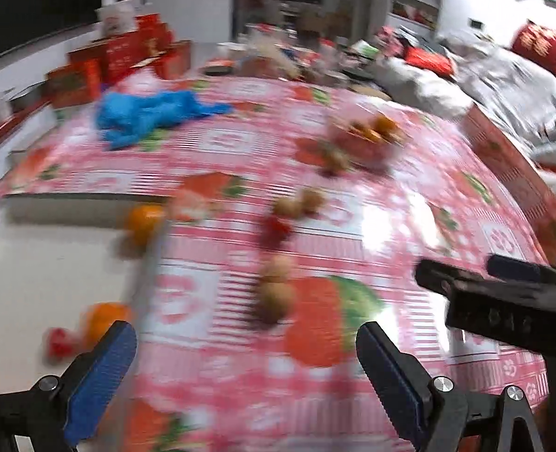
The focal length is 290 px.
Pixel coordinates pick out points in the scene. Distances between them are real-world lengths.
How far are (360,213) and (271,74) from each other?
630 millimetres

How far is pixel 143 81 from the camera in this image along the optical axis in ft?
1.732

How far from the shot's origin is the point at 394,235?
277mm

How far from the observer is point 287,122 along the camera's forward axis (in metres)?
0.443

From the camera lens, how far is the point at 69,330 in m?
0.158

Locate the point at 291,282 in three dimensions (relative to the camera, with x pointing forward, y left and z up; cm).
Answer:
(22.3, -1.1, -4.4)

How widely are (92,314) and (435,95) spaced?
187.2cm

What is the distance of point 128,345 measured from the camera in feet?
0.320

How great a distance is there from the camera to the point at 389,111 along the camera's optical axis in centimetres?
56.3

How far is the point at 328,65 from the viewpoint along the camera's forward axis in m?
0.802

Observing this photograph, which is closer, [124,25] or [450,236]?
[450,236]

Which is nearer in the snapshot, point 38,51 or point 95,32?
point 38,51

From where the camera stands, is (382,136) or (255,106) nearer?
(382,136)

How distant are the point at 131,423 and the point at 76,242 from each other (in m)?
0.170

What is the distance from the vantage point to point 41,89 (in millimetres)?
1244

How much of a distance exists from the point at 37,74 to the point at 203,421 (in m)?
2.475

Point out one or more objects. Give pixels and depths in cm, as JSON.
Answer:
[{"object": "loose tomato", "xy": [277, 225], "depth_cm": 24.3}, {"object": "red tomato", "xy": [57, 341], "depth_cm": 13.6}, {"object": "white tray", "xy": [24, 269], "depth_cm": 18.3}, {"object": "blue cloth", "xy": [153, 111], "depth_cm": 36.7}]

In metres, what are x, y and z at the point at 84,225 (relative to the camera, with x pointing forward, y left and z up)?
(0.232, 0.186, 0.003)
